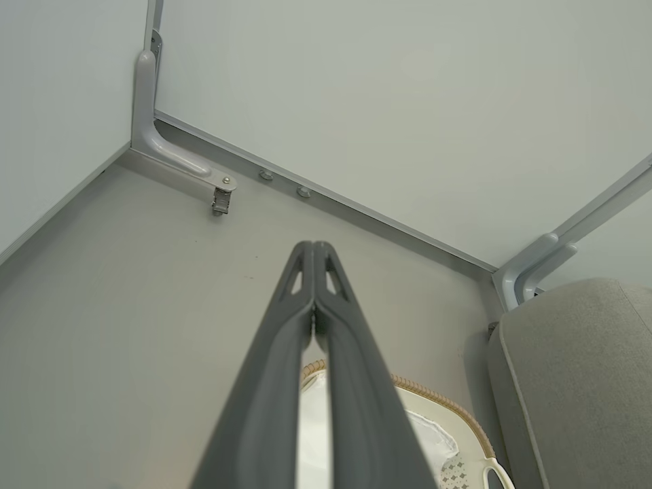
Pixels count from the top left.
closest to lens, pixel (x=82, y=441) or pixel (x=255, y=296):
pixel (x=82, y=441)
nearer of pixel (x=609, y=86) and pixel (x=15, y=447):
pixel (x=15, y=447)
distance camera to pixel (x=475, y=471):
42.8 cm
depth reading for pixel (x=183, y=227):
57.2 cm
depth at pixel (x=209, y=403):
42.9 cm
